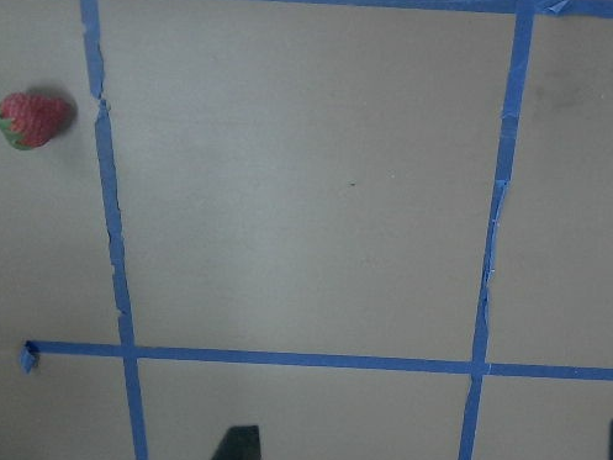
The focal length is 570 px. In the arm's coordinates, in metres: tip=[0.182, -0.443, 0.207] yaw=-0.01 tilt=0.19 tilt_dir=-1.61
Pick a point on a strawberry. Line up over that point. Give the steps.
Strawberry: at (28, 120)
Where the gripper would land: (410, 223)
Error right in the picture ≈ -0.214 m
Error up in the picture ≈ 0.074 m
Picture right, in the arm's axes = (cos(yaw), sin(yaw)) = (cos(-0.01), sin(-0.01)) = (1.000, -0.010)
Picture up, in the arm's axes = (-sin(yaw), cos(yaw)) = (0.010, 1.000)
Move = error right × picture right + error up × picture up = -0.214 × (1.000, -0.010) + 0.074 × (0.010, 1.000) = (-0.213, 0.076) m
Goal = tip + move = (0.182, -0.443) + (-0.213, 0.076) = (-0.031, -0.367) m
Distance to move = √((-0.213)² + 0.076²) = 0.226 m
Lined up before moving (within 0.02 m)? 0.226 ≥ 0.02, so no
